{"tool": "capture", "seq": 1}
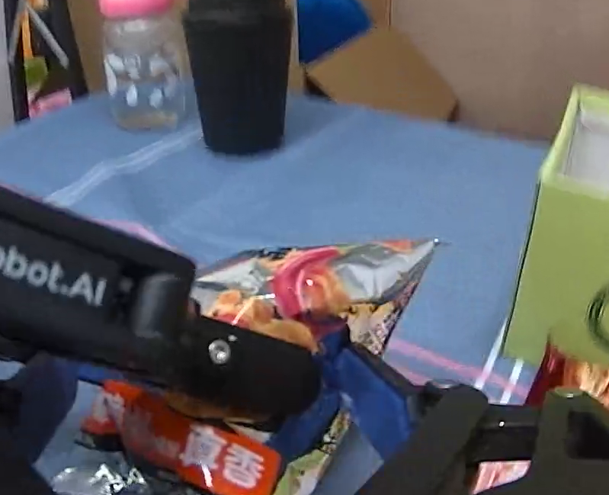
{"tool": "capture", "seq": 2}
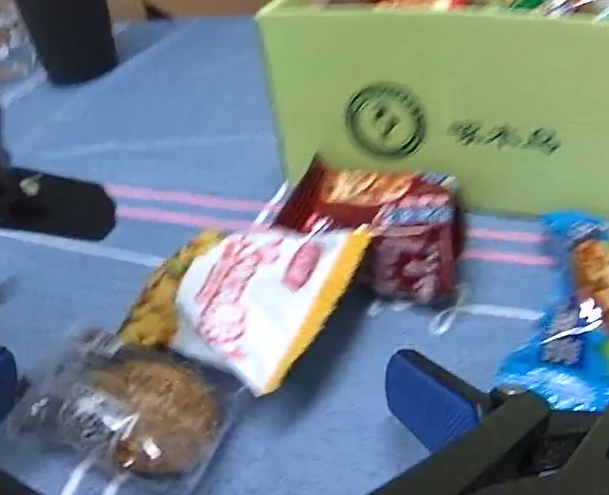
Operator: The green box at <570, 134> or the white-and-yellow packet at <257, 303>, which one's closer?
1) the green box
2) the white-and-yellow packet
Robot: 2) the white-and-yellow packet
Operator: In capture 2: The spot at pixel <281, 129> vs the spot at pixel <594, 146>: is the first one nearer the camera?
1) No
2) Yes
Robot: 1) No
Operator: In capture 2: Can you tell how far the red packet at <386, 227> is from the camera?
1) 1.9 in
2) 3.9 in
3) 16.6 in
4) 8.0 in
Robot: 4) 8.0 in
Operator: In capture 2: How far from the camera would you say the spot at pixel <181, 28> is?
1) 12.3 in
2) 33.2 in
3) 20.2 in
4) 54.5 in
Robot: 3) 20.2 in
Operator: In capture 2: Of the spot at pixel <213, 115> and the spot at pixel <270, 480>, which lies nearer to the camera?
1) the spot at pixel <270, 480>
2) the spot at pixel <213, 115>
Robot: 1) the spot at pixel <270, 480>
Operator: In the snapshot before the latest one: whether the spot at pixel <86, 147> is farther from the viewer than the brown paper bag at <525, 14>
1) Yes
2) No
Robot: 2) No
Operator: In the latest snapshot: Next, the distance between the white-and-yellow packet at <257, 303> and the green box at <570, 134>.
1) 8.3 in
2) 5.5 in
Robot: 2) 5.5 in
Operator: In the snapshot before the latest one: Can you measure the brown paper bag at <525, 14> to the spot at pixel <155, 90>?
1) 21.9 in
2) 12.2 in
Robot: 1) 21.9 in
